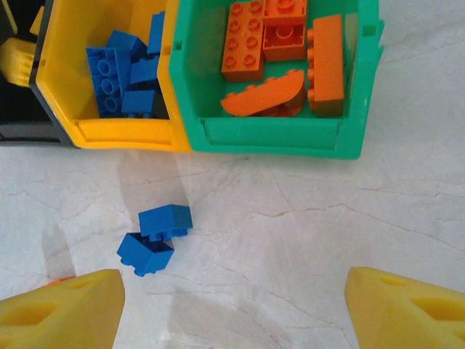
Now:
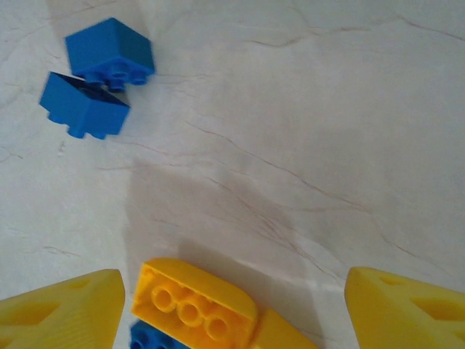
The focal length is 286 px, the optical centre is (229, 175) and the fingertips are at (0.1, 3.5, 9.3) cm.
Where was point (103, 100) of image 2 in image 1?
[160, 251]
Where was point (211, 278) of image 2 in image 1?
out of view
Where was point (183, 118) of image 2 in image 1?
[211, 259]
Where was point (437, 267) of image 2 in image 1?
out of view
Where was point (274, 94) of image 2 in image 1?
[272, 246]
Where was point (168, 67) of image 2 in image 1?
[201, 225]
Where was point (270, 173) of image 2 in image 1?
[273, 300]
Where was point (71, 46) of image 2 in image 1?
[142, 218]
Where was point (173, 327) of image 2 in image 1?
out of view
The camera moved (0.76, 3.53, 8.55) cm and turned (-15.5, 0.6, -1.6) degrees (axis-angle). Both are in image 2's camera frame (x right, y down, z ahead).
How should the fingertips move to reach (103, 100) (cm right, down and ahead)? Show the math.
Match in image 1: (160, 251)
Lens distortion: small
Corrected for the turn = (160, 251) rotated by (15.5, -0.6, 1.6) degrees = (158, 170)
Parallax in y = 170 - 100 = 70 px
Pixels from centre = 170 - 175 = -5 px
Depth = (focal length × move down - pixels from centre × move ahead) / parallax = (286 × 3.53 - (-5) × 8.55) / 70 = (1009.58 - (-42.75)) / 70 = 1052.33 / 70 = 15.0 cm
Right of the camera = (x - centre x) × depth / focal length = (103 - 229) × 15.0 / 286 = -6.6 cm
Down from the camera = (y - centre y) × depth / focal length = (100 - 175) × 15.0 / 286 = -3.9 cm
Offset = (right, down, depth) - fingertips = (-6.6, -3.9, 15.0) - (0.1, 3.5, 9.3) = (-6.7, -7.4, 5.7) cm
Would closing now pinch that exact spot? no
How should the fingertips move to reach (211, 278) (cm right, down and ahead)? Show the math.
Match in image 1: out of view, so can't triangulate
Depth ≈ 15.3 cm
Right of the camera = (x - centre x) × depth / focal length = (211 - 229) × 15.3 / 286 = -1.0 cm
Down from the camera = (y - centre y) × depth / focal length = (278 - 175) × 15.3 / 286 = 5.5 cm
Offset = (right, down, depth) - fingertips = (-1.0, 5.5, 15.3) - (0.1, 3.5, 9.3) = (-1.1, 2.0, 6.0) cm
Would closing now pinch that exact spot? no
